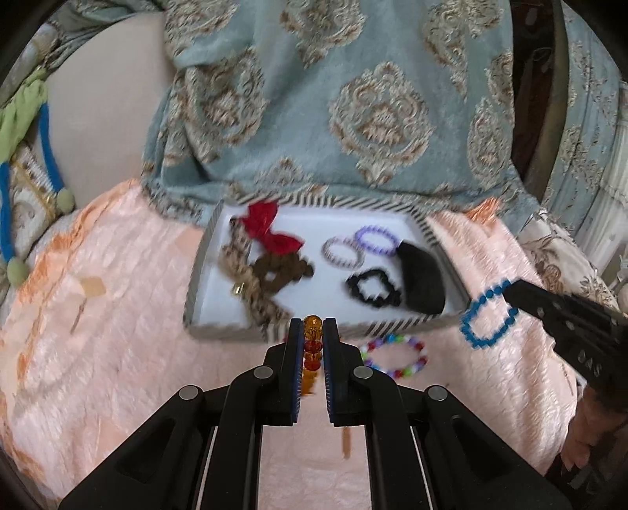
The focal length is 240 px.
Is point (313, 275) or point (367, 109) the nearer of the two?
point (313, 275)

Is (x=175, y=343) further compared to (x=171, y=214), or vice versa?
(x=171, y=214)

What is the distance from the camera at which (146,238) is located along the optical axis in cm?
32.5

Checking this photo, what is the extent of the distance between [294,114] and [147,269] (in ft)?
1.158

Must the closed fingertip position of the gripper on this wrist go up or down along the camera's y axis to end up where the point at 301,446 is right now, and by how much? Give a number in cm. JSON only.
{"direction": "down", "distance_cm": 11.9}

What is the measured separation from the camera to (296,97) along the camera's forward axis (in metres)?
0.364

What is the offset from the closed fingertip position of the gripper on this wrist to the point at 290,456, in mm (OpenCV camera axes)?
(-19, 124, 21)

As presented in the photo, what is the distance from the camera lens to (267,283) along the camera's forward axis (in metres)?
0.267

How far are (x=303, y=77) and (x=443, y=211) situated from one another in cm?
37.5

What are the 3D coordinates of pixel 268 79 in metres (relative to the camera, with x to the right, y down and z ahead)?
(-0.079, -0.315, 0.320)

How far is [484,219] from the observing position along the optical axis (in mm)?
452

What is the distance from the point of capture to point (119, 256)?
0.286m

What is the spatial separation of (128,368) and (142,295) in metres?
0.089

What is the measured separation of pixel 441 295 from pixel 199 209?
15.07 inches

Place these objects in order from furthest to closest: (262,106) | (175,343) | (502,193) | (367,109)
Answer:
1. (502,193)
2. (367,109)
3. (262,106)
4. (175,343)

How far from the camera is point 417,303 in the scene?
25.7cm

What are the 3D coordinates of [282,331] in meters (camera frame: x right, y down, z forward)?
(-0.029, 0.062, 0.214)

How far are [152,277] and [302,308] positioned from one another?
19.0 cm

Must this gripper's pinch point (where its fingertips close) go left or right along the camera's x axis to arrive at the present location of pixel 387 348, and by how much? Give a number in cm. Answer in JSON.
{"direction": "right", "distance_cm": 7.9}

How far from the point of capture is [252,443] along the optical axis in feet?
0.150

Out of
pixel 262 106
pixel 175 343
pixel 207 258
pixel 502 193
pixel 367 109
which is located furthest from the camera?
pixel 502 193

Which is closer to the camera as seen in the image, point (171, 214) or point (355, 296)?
point (355, 296)

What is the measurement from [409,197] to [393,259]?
186 millimetres

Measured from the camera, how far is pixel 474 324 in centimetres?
26.3

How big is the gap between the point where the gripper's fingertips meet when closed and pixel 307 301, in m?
0.145

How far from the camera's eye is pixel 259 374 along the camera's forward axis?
7.3 cm

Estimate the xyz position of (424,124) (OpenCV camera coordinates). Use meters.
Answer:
(0.222, -0.280, 0.391)
